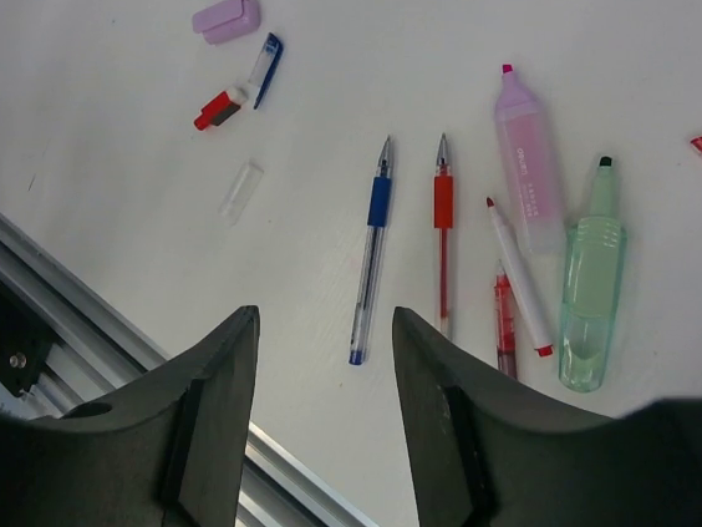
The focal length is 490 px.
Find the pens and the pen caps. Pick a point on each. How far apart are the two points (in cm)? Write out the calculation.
Pens: pixel (371, 251), depth ≈ 29.3 cm
Pen caps: pixel (227, 18), depth ≈ 32.3 cm
Offset across the image ≈ 18.2 cm
Depth offset = 32.3 - 29.3 = 3.0 cm
Total distance = √(offset across the image² + depth offset²) = √(18.2² + 3.0²) = 18.4 cm
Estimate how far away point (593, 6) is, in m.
0.247
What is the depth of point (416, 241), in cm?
28.3
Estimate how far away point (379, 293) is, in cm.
29.2
